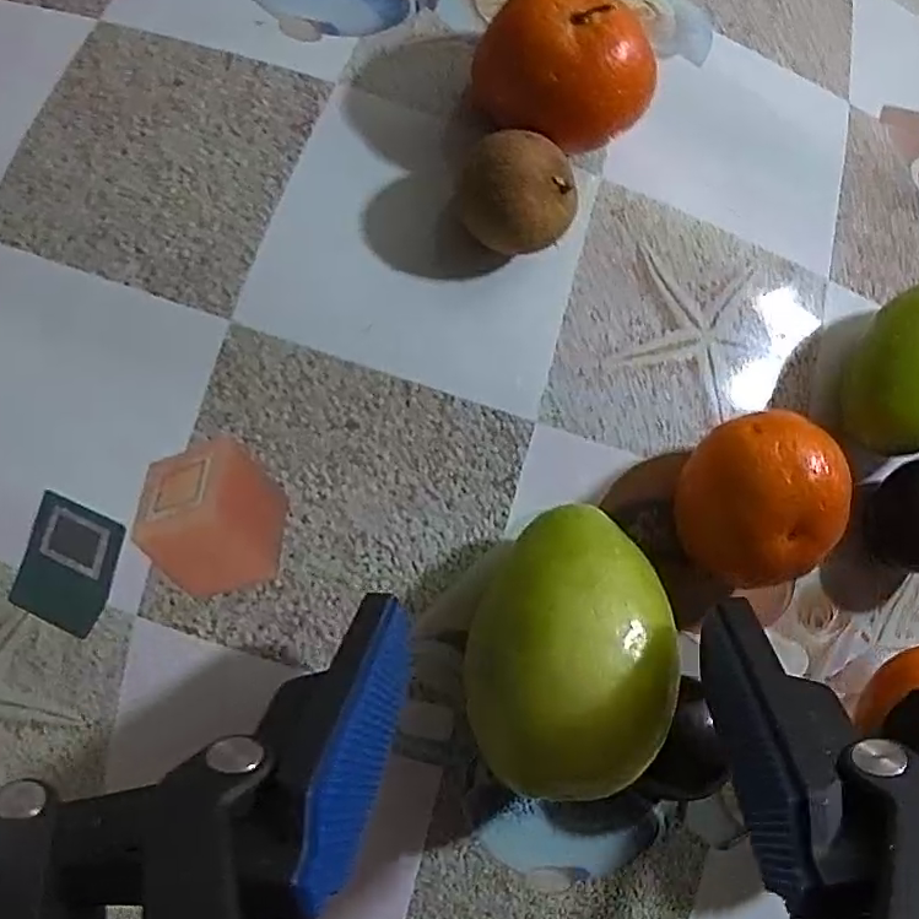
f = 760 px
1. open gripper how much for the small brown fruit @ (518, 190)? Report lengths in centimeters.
~2.5 centimeters.
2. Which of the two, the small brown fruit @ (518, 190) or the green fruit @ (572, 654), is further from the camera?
The small brown fruit.
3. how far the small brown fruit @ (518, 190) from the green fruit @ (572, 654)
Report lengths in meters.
~0.086 meters.
